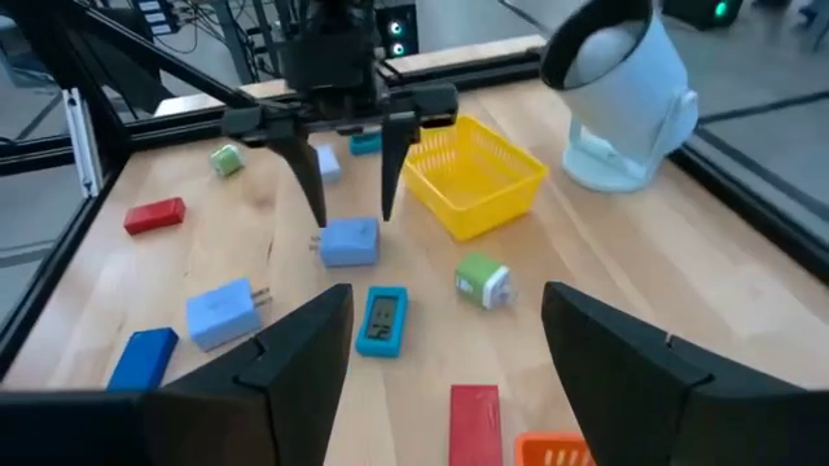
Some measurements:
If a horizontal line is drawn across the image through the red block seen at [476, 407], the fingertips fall above it.
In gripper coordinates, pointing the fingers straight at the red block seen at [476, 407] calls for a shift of 1 inch right and 6 inches down.
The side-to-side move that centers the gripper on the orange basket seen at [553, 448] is 3 inches right.
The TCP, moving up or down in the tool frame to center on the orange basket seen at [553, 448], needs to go 6 inches down.
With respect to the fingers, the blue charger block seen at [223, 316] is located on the left.
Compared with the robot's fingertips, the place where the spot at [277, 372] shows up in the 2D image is lower.
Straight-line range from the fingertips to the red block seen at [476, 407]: 8 inches.
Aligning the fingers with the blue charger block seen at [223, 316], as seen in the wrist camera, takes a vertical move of 5 inches down.
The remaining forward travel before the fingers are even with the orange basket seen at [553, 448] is 4 inches.
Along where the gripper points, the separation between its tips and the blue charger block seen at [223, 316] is 8 inches.
